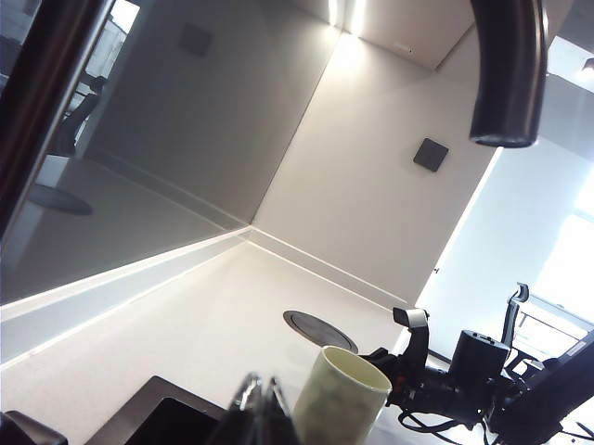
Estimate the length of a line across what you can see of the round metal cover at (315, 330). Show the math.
True size ≈ 16.4 cm
Edges: (283, 314), (357, 351)
Size in the image = √((357 - 283)² + (351 - 314)²) = 83 px
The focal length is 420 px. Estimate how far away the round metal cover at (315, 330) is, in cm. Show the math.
Distance from the camera = focal length · true size / size in the image = 420 · 16.4 / 83 = 83.0 cm
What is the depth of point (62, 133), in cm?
35.7
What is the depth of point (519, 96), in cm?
15.0
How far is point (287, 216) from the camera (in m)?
1.36
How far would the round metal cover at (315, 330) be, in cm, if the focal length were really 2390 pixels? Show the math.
Distance from the camera = focal length · true size / size in the image = 2390 · 16.4 / 83 = 472.2 cm
